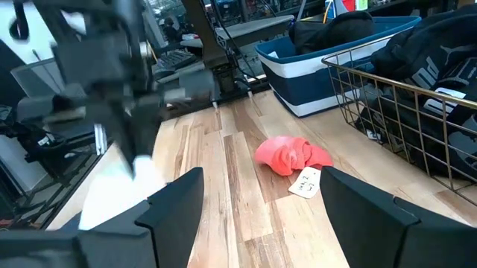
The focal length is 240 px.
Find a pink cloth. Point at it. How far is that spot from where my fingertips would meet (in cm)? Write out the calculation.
Where the fingertips would meet: pixel (266, 175), depth ≈ 10.9 cm
Pink cloth: pixel (293, 155), depth ≈ 34.1 cm
Forward = object depth - fingertip depth = 34.1 - 10.9 = 23.2 cm
Right of the fingertips ≈ 6.1 cm
Down from the fingertips ≈ 1.1 cm
Total distance = √(forward² + right² + down²) = √(23.2² + 6.1² + 1.1²) = 24.0 cm
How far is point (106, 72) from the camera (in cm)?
19.1
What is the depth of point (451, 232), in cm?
4.8
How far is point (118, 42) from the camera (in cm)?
18.7
